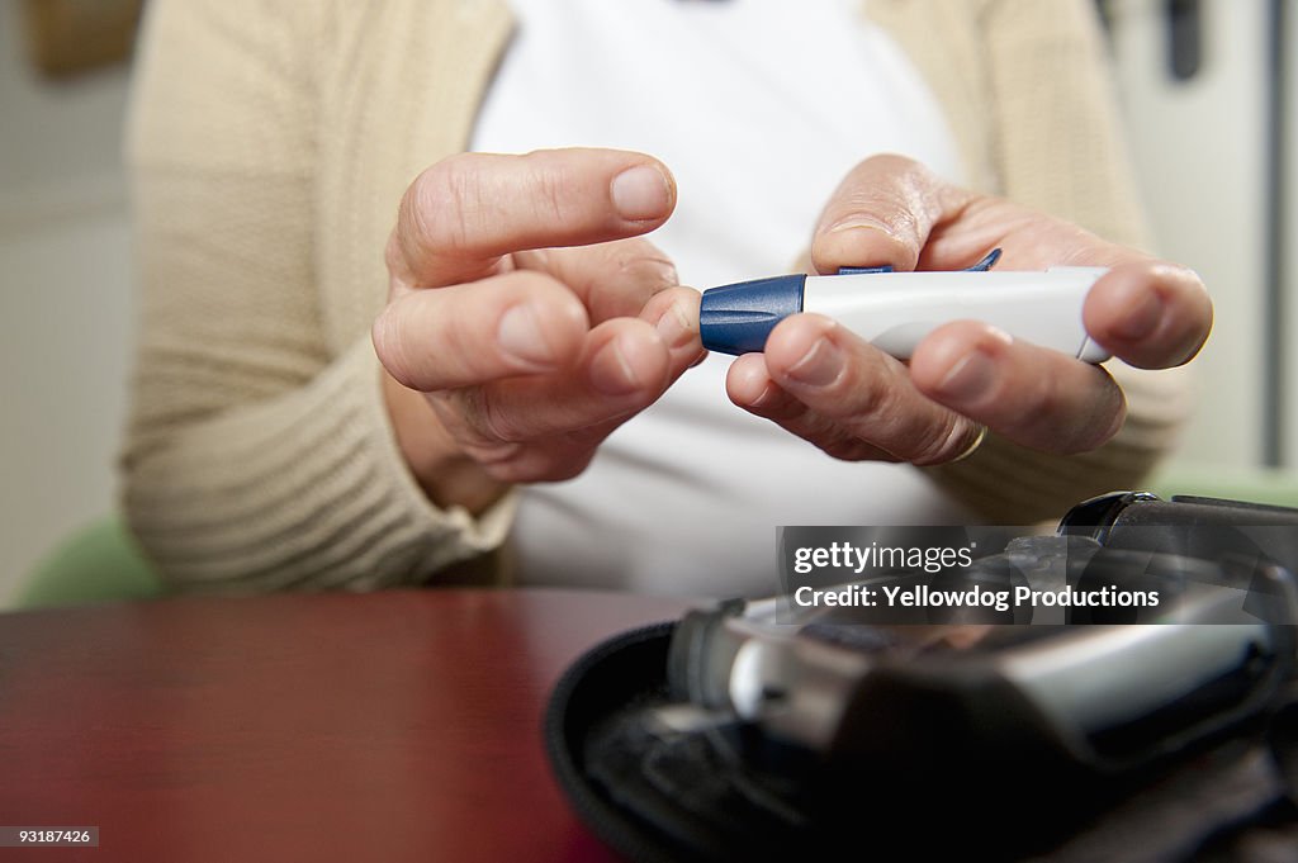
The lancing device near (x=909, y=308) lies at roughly 14.3 inches from the camera.
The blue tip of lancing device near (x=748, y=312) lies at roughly 14.9 inches from the camera.
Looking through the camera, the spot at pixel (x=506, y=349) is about 13.6 inches away.
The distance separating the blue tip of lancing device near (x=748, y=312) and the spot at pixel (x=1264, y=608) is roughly 5.7 inches.
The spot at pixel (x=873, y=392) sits 14.4 inches from the camera.
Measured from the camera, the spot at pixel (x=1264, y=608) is 11.7 inches away.
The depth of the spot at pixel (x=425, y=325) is 14.2 inches.
